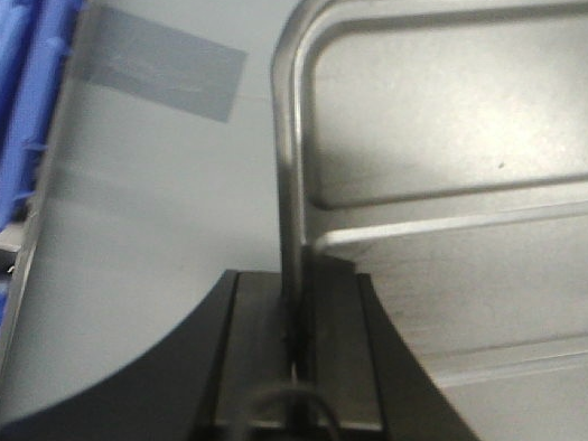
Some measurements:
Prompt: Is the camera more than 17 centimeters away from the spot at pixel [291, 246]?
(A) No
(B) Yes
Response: (A) No

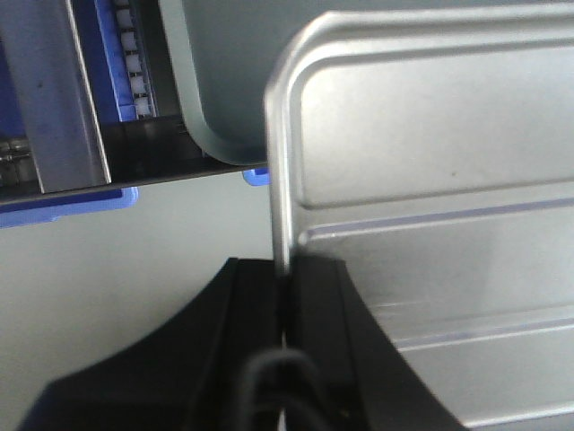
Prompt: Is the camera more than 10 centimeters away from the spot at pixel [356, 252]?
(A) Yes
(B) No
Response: (A) Yes

